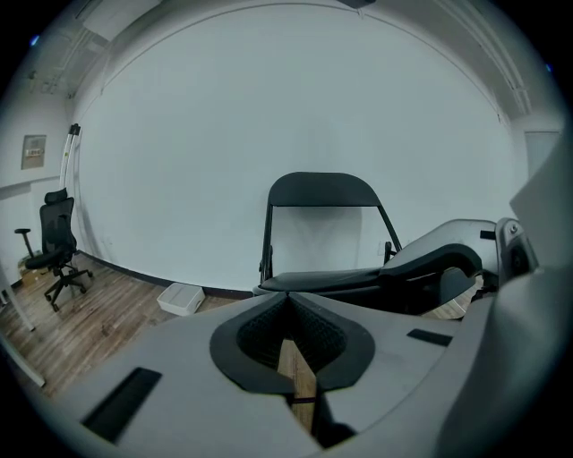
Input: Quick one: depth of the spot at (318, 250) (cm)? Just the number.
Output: 65.3
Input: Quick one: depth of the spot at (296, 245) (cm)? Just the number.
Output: 65.1
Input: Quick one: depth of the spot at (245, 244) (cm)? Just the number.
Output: 65.5
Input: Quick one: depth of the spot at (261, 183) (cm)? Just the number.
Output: 58.0
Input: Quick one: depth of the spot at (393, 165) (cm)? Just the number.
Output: 53.9
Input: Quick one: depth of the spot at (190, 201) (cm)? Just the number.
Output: 60.1
